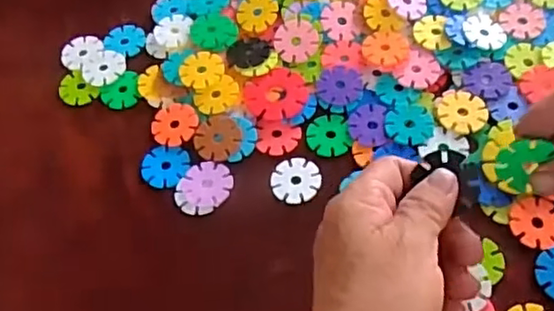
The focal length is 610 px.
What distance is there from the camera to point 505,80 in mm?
407

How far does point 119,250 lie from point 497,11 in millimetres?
309

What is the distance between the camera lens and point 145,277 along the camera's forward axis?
1.209 ft

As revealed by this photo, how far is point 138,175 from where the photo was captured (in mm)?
406

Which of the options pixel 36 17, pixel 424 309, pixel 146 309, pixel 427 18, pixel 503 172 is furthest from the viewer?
pixel 36 17

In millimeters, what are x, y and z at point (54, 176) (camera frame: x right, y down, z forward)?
(-150, 14, 417)

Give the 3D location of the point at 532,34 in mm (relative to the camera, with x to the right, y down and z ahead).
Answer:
(179, -85, 424)

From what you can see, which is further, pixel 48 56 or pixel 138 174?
pixel 48 56

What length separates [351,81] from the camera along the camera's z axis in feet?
1.371

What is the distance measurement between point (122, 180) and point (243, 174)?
80 mm

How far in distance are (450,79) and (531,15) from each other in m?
0.082

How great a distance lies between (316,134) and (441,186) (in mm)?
138

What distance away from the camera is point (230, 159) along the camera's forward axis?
0.401 metres

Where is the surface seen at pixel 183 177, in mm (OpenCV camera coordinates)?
(-60, 14, 399)

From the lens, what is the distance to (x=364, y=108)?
1.347 feet

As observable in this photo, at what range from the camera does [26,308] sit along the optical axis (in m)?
0.361

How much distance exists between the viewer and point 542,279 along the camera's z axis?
343mm

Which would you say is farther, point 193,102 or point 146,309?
point 193,102

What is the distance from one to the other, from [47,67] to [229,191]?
17.7 cm

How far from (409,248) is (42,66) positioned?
0.323 meters

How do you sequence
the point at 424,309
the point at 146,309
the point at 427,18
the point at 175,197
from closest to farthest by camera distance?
the point at 424,309
the point at 146,309
the point at 175,197
the point at 427,18

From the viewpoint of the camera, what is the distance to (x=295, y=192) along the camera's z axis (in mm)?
387

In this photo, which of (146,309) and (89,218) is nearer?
(146,309)
